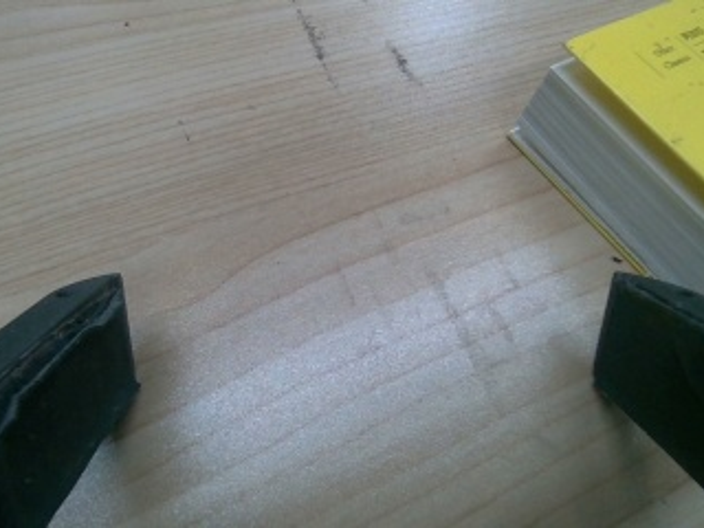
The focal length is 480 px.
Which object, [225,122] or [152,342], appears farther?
[225,122]

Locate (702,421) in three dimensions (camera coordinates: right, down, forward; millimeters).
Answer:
(50, 22, 72)

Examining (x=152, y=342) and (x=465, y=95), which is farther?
(x=465, y=95)

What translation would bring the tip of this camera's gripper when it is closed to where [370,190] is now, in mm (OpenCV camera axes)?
(4, -26, 5)

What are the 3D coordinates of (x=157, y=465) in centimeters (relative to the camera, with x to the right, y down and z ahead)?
(-3.7, 3.9, 8.8)

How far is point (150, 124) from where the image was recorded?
124 mm

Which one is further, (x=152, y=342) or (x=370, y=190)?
(x=370, y=190)

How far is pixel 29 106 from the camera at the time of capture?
0.12m

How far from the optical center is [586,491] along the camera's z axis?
9.2cm

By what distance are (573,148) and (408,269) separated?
0.05 metres

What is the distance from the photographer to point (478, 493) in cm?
9.1

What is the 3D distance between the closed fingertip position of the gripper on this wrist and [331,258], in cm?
1.1

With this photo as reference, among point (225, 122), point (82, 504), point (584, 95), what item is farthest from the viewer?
point (225, 122)

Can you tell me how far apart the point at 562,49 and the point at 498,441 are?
115mm

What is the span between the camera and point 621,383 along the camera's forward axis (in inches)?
3.38

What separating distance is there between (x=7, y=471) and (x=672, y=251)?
0.12 m

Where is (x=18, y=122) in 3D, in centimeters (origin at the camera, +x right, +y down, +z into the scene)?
(-9.1, -3.9, 12.2)

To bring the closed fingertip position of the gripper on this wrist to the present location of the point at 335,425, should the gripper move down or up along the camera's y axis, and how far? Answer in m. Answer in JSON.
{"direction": "down", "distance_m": 0.024}

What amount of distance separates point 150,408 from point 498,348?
2.85 inches

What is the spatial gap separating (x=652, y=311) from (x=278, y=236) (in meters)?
0.07

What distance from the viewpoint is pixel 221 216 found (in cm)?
11.3

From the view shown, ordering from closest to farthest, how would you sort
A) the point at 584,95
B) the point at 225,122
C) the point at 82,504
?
the point at 82,504 < the point at 584,95 < the point at 225,122

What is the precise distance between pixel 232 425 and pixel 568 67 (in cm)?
10.3

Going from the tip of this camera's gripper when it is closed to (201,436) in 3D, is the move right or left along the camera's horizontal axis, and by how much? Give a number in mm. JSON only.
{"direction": "left", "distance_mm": 30}

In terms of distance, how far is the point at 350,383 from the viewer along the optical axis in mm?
97

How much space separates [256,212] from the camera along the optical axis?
0.374 feet

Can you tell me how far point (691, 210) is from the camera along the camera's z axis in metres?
0.10
